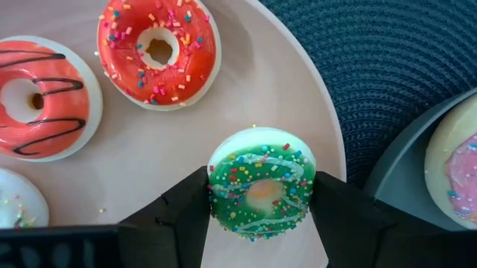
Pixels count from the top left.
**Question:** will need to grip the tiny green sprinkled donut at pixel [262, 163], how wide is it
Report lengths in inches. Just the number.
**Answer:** 1.5

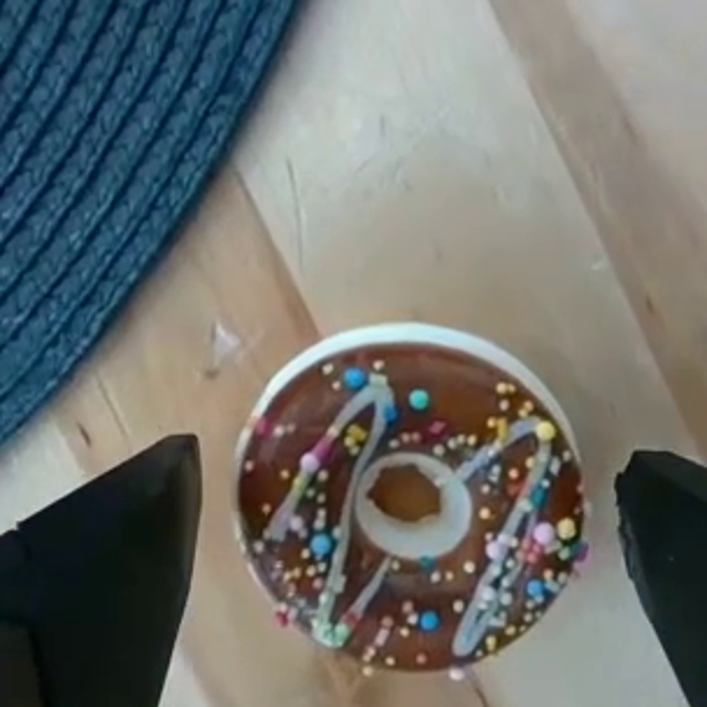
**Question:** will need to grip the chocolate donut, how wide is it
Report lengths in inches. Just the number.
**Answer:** 1.8

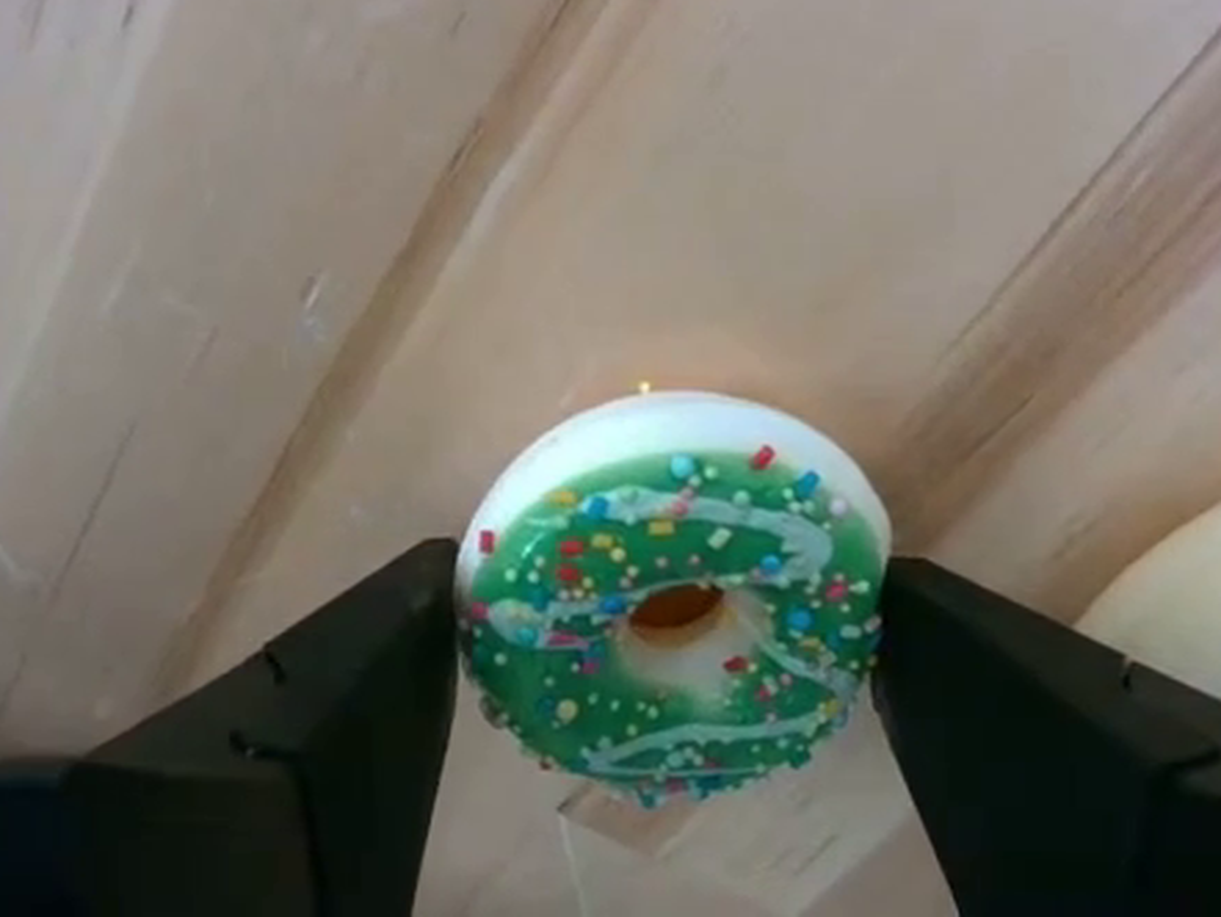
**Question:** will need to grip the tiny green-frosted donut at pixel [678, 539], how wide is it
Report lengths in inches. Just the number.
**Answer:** 1.8

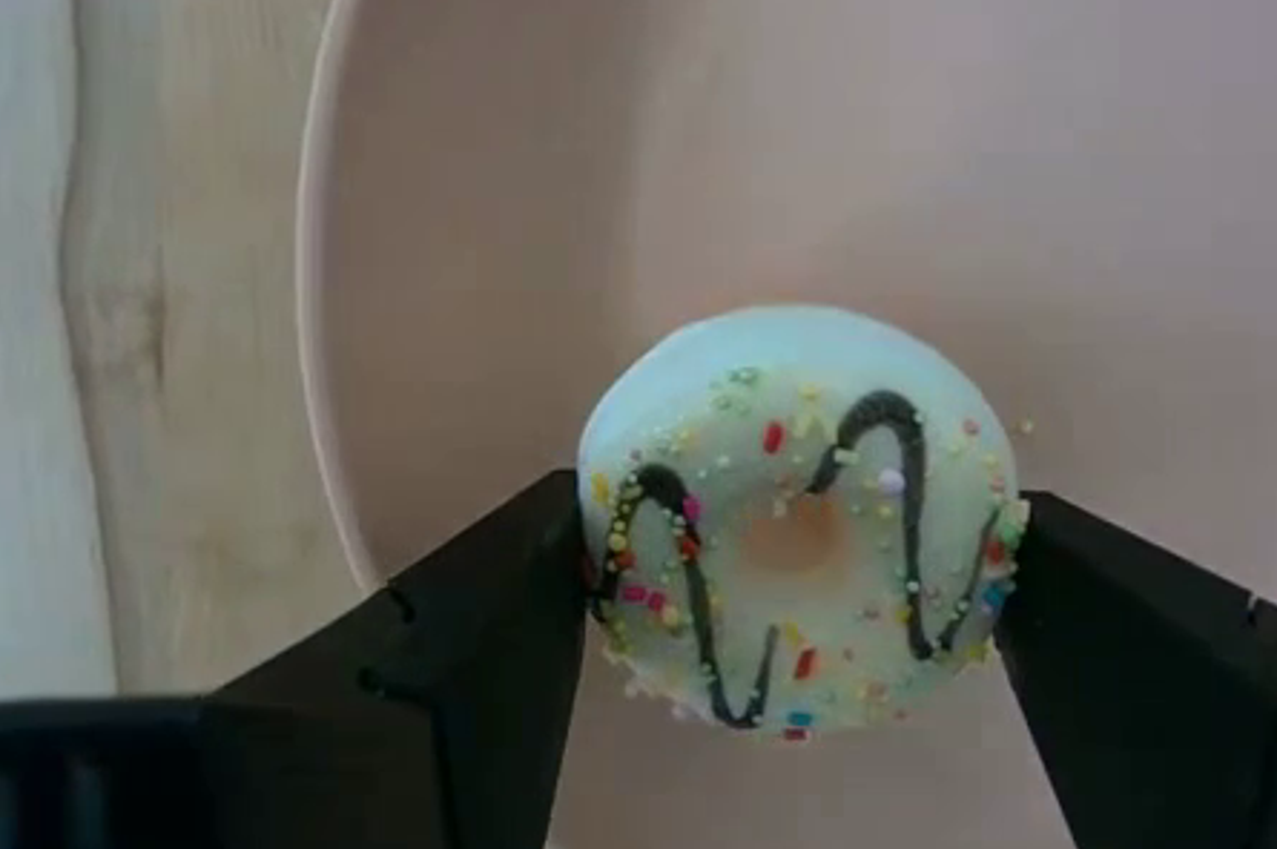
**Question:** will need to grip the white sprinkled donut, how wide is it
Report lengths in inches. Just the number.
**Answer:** 1.6

